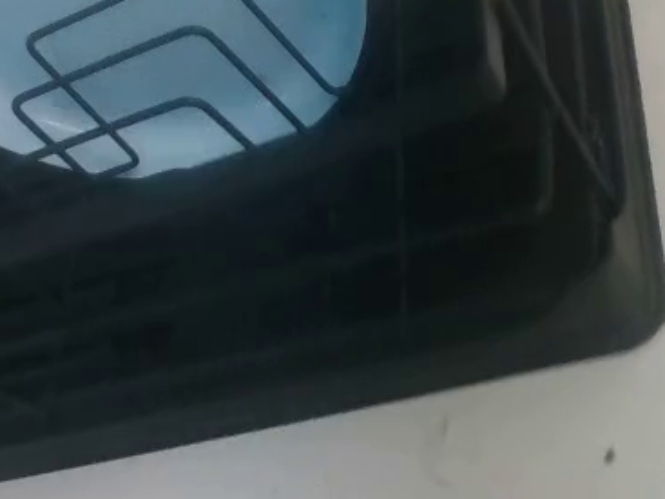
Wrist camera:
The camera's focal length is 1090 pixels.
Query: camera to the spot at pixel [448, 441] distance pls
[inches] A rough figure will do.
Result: 14
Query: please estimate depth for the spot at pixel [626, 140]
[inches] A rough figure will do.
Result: 14
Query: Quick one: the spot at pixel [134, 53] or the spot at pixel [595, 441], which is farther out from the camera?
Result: spot at pixel [134, 53]
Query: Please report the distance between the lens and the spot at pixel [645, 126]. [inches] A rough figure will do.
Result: 15
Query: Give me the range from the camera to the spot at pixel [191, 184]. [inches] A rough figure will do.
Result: 17
